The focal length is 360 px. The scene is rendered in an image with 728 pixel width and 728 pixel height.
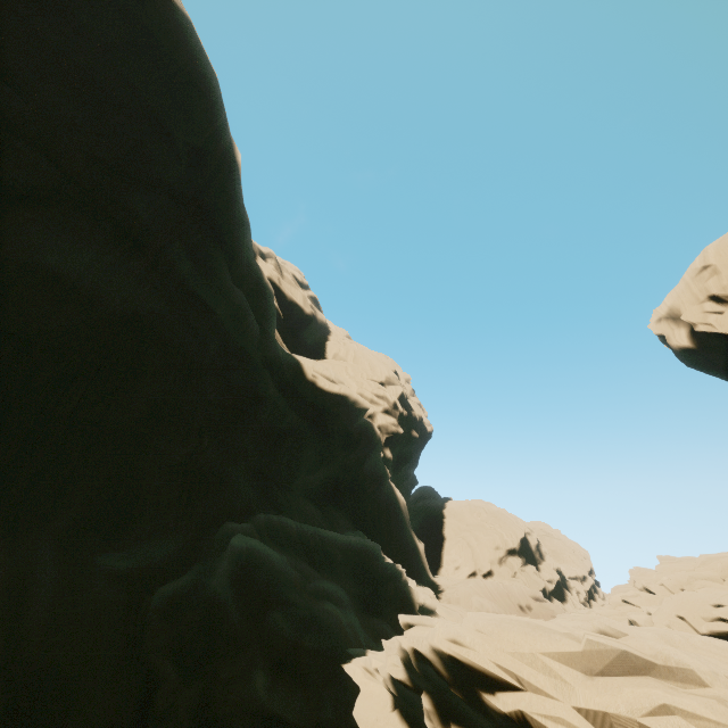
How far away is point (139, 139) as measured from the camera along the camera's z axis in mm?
16562

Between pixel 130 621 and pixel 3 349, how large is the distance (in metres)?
10.7

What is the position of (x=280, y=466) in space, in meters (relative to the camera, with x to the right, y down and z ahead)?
(-5.54, 6.83, 24.14)

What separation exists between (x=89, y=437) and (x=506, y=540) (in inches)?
1778

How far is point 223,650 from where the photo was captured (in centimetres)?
1248

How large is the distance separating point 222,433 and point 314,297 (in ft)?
140

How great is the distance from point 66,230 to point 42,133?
3.67 meters

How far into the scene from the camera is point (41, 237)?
42.0ft

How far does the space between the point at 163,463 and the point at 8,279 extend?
29.2ft

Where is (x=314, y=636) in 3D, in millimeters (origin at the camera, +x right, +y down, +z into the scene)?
(-1719, 9467, 12648)

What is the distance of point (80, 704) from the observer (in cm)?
1043

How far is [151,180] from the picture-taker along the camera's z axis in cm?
1714

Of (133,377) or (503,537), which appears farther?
(503,537)

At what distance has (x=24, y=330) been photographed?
43.7 feet

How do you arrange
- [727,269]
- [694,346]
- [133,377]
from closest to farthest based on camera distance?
1. [133,377]
2. [727,269]
3. [694,346]

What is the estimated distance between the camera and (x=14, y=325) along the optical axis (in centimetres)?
1314

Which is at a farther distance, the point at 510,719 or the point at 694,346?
the point at 694,346

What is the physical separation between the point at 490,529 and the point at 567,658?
45.6 m

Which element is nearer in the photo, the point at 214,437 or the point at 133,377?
the point at 133,377

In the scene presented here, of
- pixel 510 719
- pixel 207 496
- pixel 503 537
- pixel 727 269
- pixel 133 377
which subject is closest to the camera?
pixel 510 719

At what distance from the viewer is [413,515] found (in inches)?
2055

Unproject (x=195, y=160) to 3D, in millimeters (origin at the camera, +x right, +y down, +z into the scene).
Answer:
(-8621, -10363, 18578)

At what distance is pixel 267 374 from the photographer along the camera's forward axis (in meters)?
22.9
